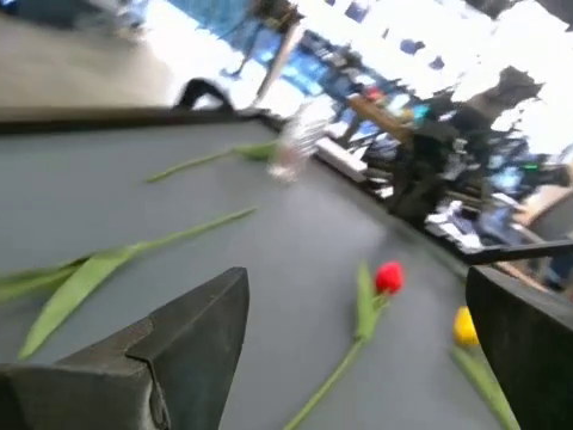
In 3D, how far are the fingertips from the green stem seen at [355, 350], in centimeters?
25.8
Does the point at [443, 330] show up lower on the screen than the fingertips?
yes
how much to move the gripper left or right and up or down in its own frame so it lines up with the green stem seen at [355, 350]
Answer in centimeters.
1.8 to the right / 17.4 down
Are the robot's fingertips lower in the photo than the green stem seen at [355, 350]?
no
